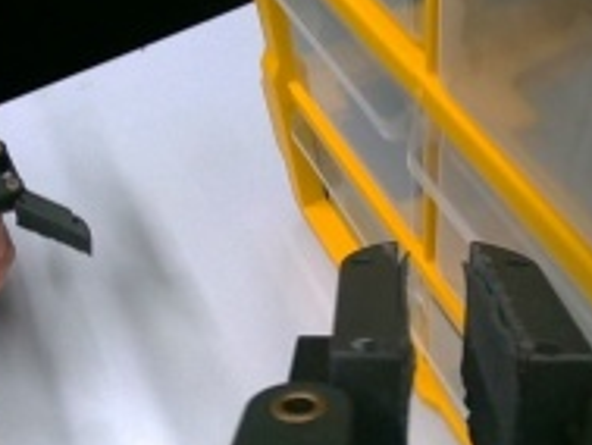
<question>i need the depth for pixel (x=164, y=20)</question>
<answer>About 97.0 centimeters</answer>
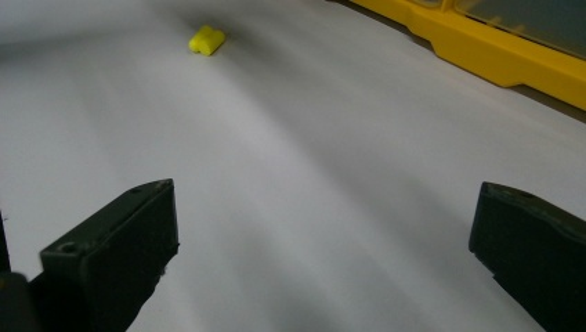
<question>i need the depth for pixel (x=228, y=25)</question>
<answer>About 26.9 centimeters</answer>
